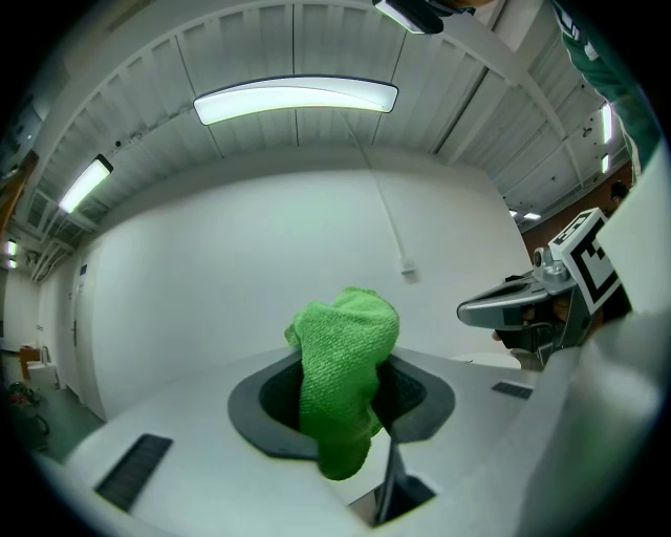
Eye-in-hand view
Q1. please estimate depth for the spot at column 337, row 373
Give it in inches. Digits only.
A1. 2.9

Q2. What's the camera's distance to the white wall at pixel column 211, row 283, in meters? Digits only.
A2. 0.748

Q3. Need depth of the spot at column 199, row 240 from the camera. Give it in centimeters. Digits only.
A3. 80.8

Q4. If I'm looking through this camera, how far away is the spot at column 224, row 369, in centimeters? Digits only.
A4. 6.2

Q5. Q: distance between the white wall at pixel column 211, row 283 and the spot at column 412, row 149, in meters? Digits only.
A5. 2.031

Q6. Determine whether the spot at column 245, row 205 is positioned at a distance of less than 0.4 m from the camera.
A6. No

